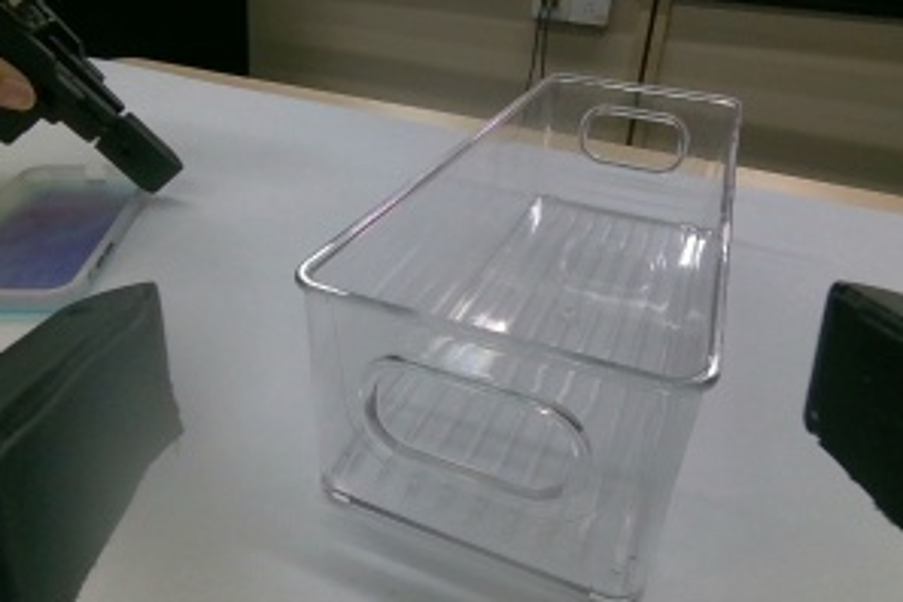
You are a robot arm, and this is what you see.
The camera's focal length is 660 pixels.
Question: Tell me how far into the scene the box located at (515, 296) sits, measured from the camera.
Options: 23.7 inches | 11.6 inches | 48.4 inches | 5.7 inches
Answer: 11.6 inches

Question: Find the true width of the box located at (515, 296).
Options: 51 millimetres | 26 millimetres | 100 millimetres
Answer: 100 millimetres

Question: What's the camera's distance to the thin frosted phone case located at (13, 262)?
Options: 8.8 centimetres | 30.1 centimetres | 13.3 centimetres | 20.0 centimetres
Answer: 30.1 centimetres

